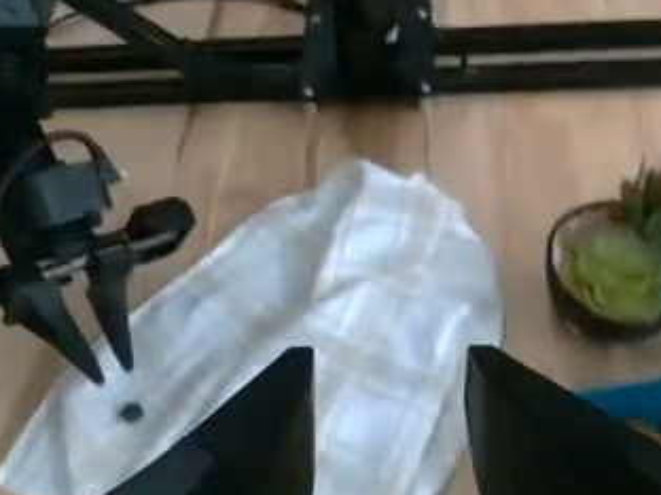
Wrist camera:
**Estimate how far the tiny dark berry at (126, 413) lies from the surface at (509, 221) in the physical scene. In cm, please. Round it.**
Roughly 33 cm

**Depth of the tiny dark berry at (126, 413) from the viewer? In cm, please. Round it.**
Roughly 48 cm

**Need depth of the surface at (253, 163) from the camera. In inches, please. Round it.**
Roughly 24 in

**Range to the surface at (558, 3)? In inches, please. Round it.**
Roughly 28 in

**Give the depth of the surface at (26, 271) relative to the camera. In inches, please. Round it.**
Roughly 17 in

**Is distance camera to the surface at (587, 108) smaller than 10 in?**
No

